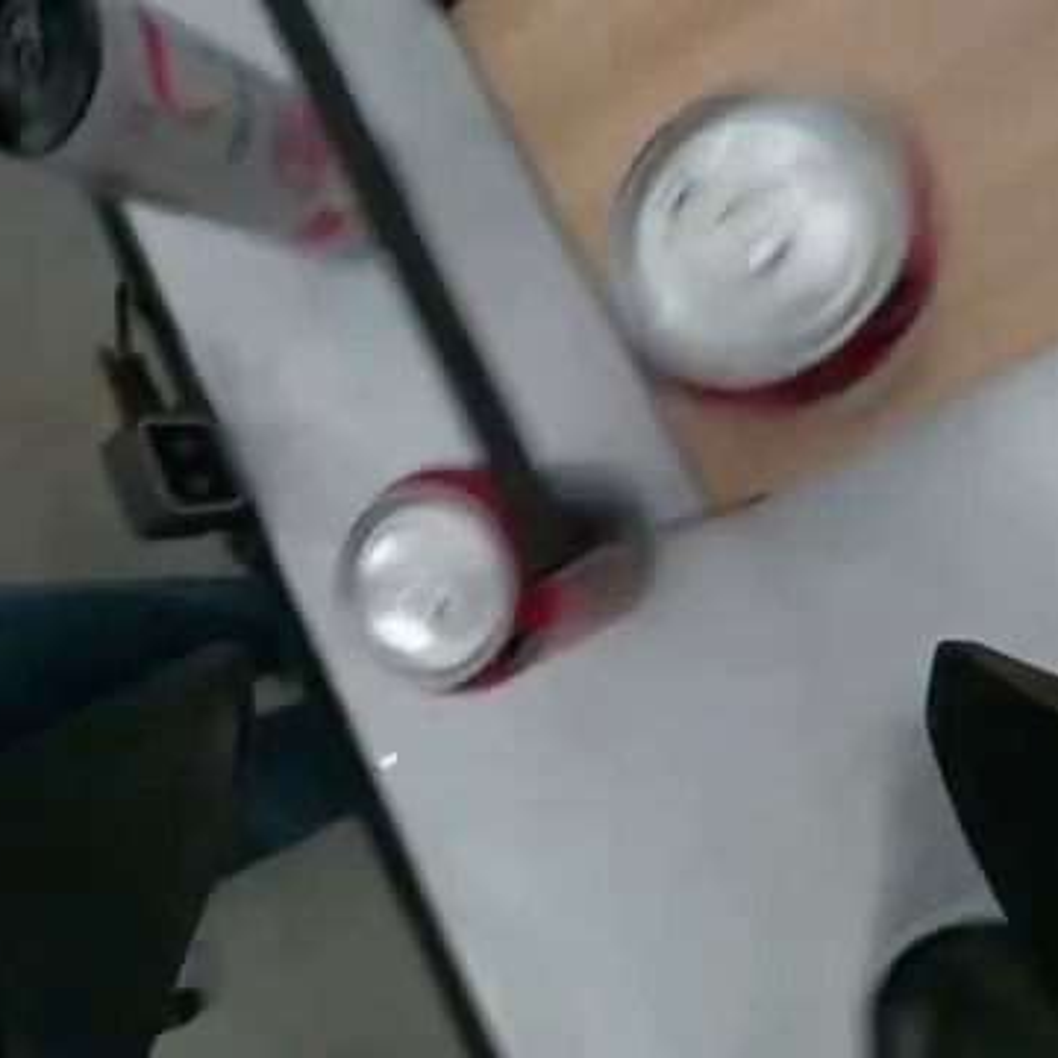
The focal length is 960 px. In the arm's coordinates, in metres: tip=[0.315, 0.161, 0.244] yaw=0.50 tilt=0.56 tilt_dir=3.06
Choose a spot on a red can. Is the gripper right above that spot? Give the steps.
Red can: pixel (459, 612)
Spot straight below the gripper: (874, 543)
Gap right in the picture: about -0.088 m
Gap up in the picture: about -0.012 m
Picture right, in the arm's axes = (cos(yaw), sin(yaw)) = (cos(0.50), sin(0.50)) = (0.878, 0.479)
Picture up, in the arm's axes = (-sin(yaw), cos(yaw)) = (-0.479, 0.878)
Move = gap right * picture right + gap up * picture up = -0.088 * (0.878, 0.479) + (-0.012) * (-0.479, 0.878) = (-0.072, -0.053) m
Target = tip + move = (0.315, 0.161) + (-0.072, -0.053) = (0.243, 0.108) m
Distance to move = sqrt((-0.072)^2 + (-0.053)^2) = 0.089 m
Lined up (within 0.02 m)? 0.089 >= 0.02, so no
